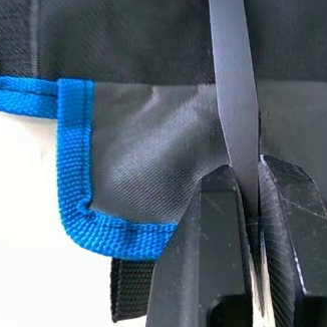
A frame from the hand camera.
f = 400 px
Operator: In three-dimensional space, how far apart are the tweezers at (230, 94) and pixel (301, 203)? [centimetres] Tell me briefly.
Robot: A string stretched from the tweezers at (230, 94) to pixel (301, 203) would measure 4cm.
Operator: Estimate the true distance between pixel (284, 68) and pixel (82, 119). [centimetres] Tell me briefly.
Robot: From pixel (284, 68) to pixel (82, 119) it is 7cm.
Operator: How far does pixel (82, 119) lie from the point of view of this shot? [centimetres] Tell me briefly.
Robot: Pixel (82, 119) is at a depth of 12cm.
